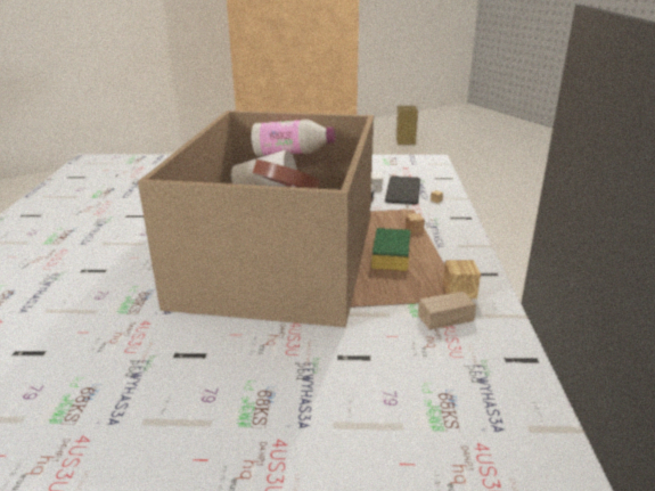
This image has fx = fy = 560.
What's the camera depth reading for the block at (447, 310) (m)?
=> approximately 0.841 m
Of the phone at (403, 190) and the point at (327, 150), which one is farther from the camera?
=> the phone at (403, 190)
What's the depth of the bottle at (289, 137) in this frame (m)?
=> approximately 1.044 m
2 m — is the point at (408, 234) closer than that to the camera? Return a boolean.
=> true
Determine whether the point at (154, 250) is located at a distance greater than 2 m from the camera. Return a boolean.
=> false
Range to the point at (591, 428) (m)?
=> approximately 1.283 m
